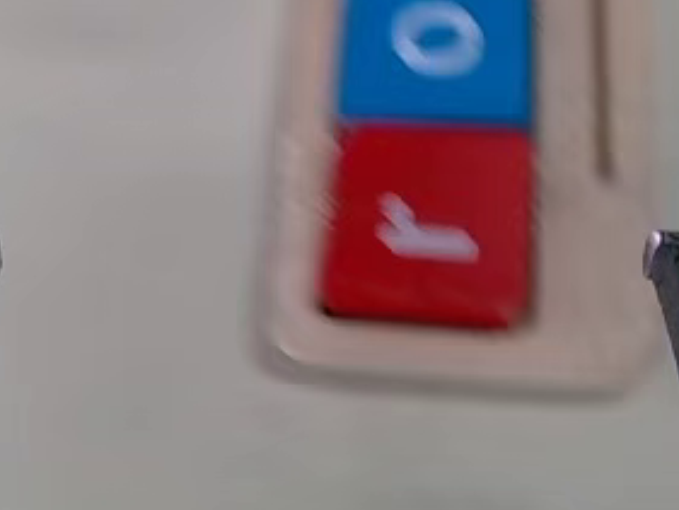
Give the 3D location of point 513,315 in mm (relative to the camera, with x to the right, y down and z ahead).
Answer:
(25, 9, 144)

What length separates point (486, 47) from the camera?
0.159 m

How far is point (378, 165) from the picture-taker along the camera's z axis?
0.153 m

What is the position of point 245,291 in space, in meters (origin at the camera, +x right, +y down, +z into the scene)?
(-0.015, 0.006, 0.153)

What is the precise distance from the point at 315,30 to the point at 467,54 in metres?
0.028

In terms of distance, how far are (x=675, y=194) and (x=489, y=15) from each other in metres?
0.042

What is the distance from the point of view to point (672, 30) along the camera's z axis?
0.539ft

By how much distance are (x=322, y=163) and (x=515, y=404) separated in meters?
0.049

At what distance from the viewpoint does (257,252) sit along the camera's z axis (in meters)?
0.155

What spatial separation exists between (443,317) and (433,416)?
0.58 inches

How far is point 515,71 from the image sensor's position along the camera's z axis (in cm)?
15.7

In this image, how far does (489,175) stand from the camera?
151 mm

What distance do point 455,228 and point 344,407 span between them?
0.032 m

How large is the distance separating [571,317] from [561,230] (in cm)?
1.4

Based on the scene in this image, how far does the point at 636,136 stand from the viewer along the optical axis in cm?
15.7

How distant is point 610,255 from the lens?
150 millimetres

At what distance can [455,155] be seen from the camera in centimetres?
15.3

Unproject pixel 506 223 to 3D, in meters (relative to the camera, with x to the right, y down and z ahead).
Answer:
(0.025, -0.005, 0.148)
